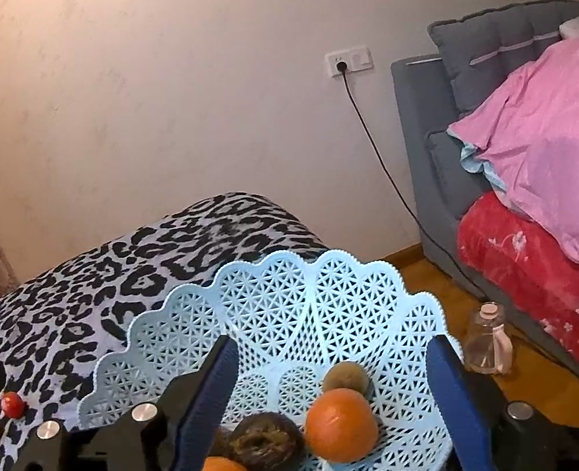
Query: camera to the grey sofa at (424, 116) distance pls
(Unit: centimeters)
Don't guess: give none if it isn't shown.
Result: 120.0 cm
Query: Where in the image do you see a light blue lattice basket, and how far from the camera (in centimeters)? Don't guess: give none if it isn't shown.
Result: (275, 301), 25.8 cm
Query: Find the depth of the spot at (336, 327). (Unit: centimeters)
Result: 23.2 cm
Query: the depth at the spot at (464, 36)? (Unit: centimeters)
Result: 99.9 cm
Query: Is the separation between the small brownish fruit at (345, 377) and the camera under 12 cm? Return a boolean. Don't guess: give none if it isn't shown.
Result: false
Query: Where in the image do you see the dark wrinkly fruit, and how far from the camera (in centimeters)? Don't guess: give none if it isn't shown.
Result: (267, 442), 15.5 cm
